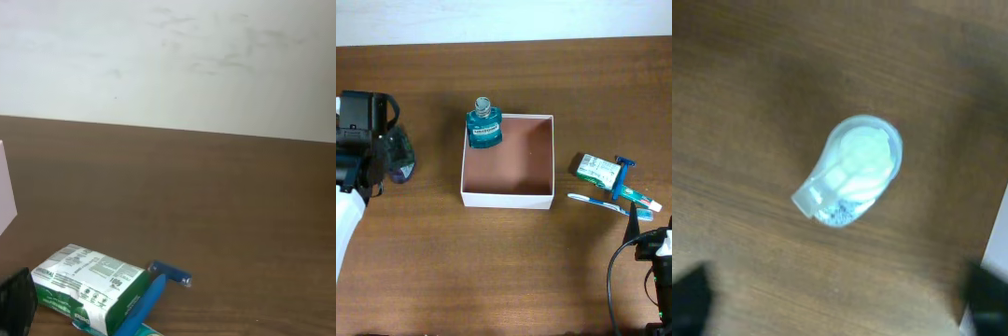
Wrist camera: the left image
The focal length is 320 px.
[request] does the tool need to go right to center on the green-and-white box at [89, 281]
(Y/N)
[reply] N
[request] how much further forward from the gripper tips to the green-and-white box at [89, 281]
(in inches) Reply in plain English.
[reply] The forward offset of the green-and-white box at [89, 281] from the gripper's fingertips along the approach axis is 4.7 inches.
